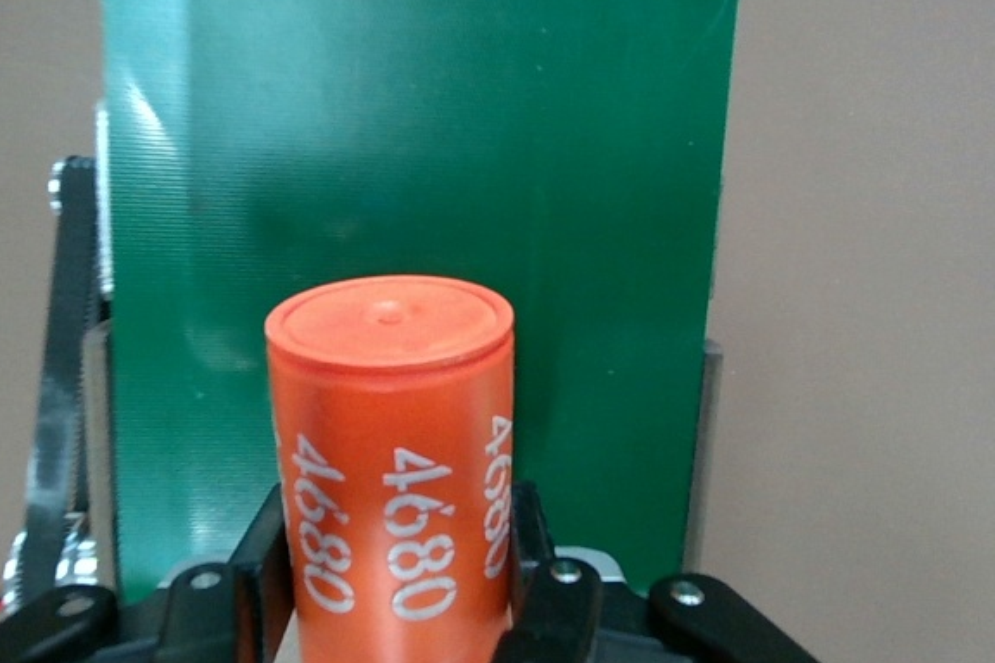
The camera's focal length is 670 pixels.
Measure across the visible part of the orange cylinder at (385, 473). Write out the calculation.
Physical size: about 4.2 cm
Opposite edges: (282, 474), (512, 472)
Size in pixels = sqrt((512 - 282)^2 + (474 - 472)^2) = 230 px
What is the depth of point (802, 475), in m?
0.257
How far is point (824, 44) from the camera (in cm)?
23.5
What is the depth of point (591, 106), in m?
0.161
